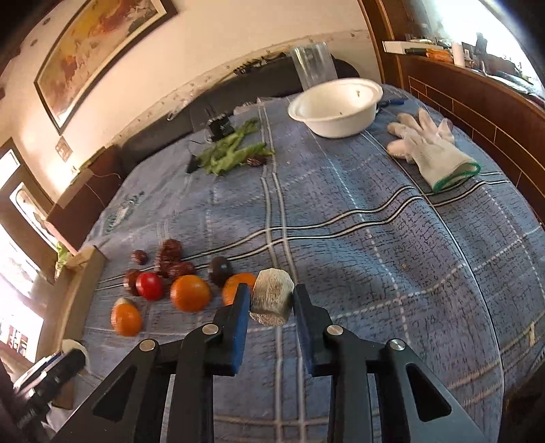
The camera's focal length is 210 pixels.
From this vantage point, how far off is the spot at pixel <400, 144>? 182 millimetres
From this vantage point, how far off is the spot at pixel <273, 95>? 1020 millimetres
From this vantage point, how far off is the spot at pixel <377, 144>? 223 millimetres
